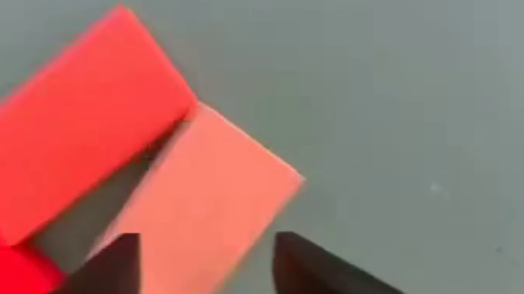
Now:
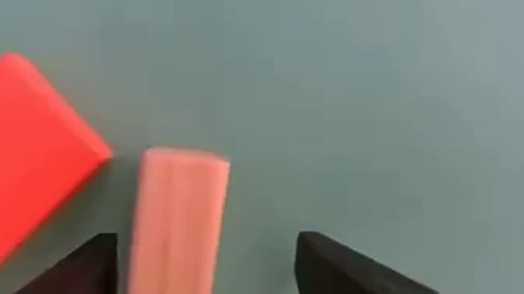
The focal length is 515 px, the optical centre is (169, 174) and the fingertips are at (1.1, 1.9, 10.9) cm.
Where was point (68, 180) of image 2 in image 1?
[161, 113]
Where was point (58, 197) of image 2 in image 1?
[152, 126]
